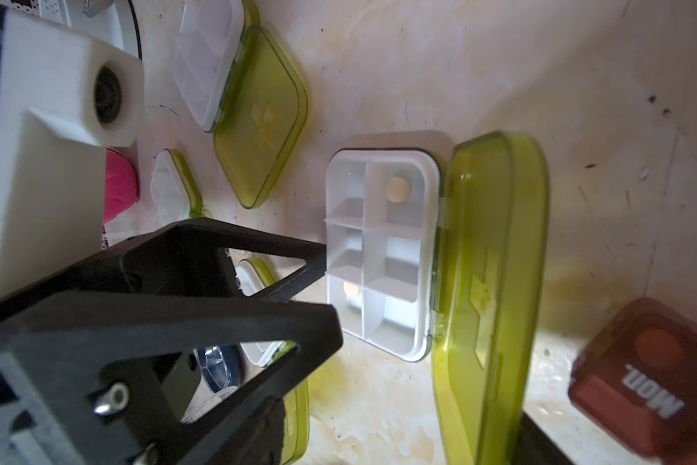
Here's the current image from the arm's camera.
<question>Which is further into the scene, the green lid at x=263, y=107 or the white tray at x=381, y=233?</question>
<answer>The green lid.</answer>
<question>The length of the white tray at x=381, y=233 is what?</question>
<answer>Approx. 9.3 centimeters.</answer>
